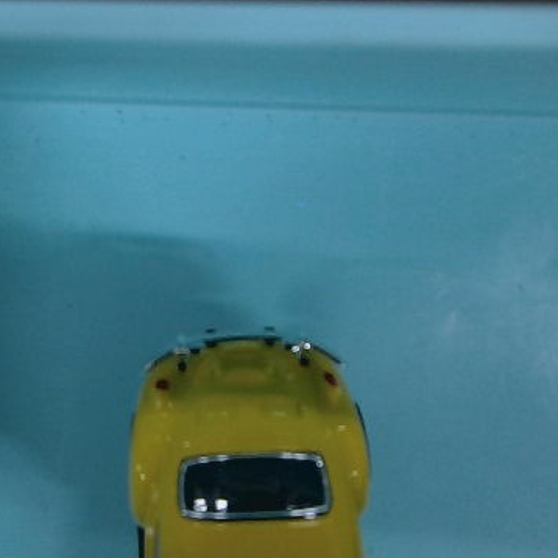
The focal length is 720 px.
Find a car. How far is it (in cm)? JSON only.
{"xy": [253, 471], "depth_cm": 12.4}
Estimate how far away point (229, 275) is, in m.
0.180
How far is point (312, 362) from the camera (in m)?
0.142
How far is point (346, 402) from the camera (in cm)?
13.6
